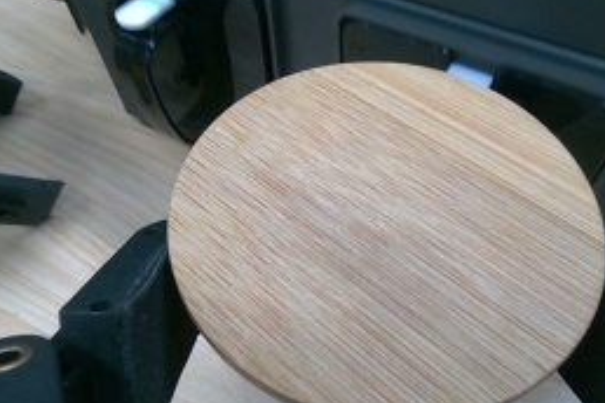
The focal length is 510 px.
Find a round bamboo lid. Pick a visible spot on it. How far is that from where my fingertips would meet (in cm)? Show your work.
Where the fingertips would meet: pixel (360, 242), depth ~ 11.2 cm
Round bamboo lid: pixel (388, 230), depth ~ 7.5 cm
Ahead = object depth - fingertip depth = 7.5 - 11.2 = -3.7 cm
Right of the fingertips ~ 0.1 cm
Down from the fingertips ~ -0.4 cm
Total distance = sqrt(ahead**2 + right**2 + down**2) = sqrt((-3.7)**2 + 0.1**2 + (-0.4)**2) = 3.7 cm
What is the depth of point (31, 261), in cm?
23.3
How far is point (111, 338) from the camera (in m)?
0.066
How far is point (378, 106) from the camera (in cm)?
8.8
